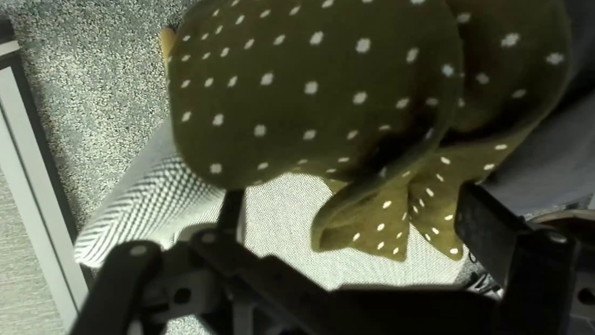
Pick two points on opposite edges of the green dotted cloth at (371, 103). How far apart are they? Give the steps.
True size ~ 12.4 cm
Edges: (170, 103), (555, 103)
Apparent size = 555 - 170 = 385 px
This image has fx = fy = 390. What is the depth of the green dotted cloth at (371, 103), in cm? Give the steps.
Depth = focal length * true size / apparent size = 390 * 12.4 / 385 = 12.6 cm
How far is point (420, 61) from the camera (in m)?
0.115
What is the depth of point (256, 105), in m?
0.129
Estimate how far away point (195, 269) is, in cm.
11.0
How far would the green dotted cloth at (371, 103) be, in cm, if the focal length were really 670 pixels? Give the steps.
Depth = focal length * true size / apparent size = 670 * 12.4 / 385 = 21.6 cm
